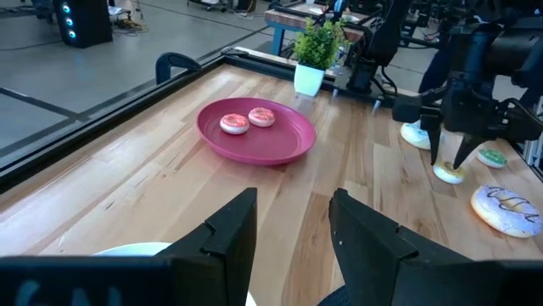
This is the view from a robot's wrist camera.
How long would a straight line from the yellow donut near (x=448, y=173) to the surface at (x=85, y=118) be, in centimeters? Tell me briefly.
Between the yellow donut near (x=448, y=173) and the surface at (x=85, y=118), the distance is 235.2 centimeters.
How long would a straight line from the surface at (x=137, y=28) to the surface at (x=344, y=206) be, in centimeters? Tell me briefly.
Between the surface at (x=137, y=28) and the surface at (x=344, y=206), the distance is 499.4 centimeters.
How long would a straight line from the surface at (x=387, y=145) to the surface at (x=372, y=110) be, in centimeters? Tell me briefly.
Between the surface at (x=387, y=145) and the surface at (x=372, y=110), the distance is 16.5 centimeters.
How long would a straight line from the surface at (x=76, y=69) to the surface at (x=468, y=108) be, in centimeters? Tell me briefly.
Between the surface at (x=76, y=69) and the surface at (x=468, y=108), the distance is 333.2 centimeters.
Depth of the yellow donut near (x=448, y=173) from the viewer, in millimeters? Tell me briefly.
The yellow donut near (x=448, y=173) is at a depth of 461 millimeters.
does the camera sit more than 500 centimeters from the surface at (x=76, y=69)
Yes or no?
no
